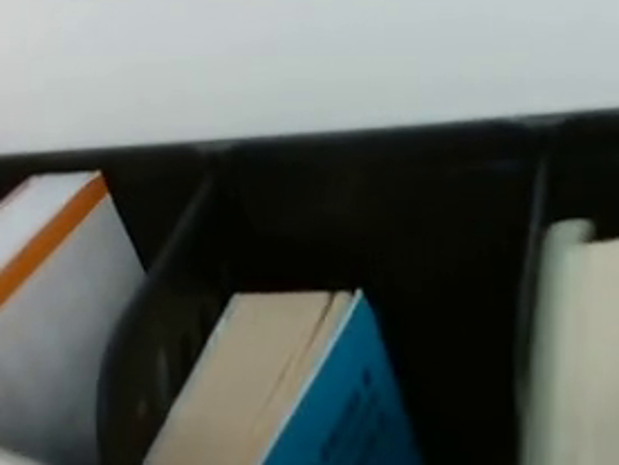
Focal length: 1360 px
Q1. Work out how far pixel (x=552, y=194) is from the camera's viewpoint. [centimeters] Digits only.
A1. 32

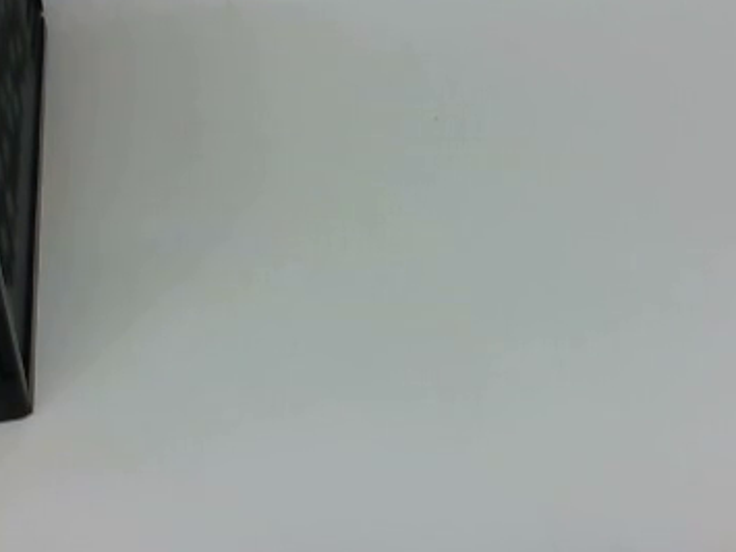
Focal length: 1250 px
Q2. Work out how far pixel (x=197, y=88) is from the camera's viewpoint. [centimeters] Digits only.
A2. 49

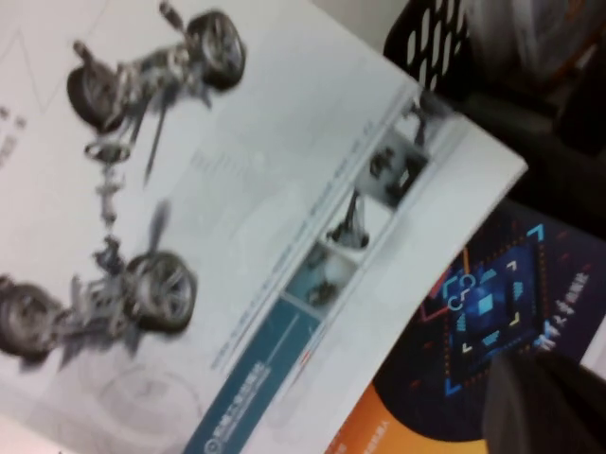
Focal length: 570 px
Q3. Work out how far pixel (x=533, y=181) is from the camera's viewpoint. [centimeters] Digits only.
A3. 26

